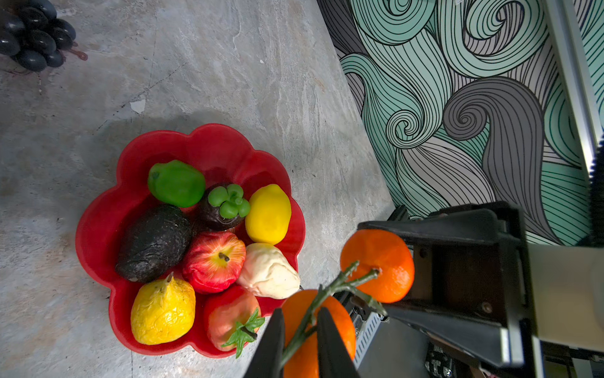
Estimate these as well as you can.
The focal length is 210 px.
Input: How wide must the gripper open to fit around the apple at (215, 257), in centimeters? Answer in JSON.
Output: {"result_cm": 6.2}
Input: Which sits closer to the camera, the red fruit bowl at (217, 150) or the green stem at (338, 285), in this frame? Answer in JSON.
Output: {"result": "green stem"}
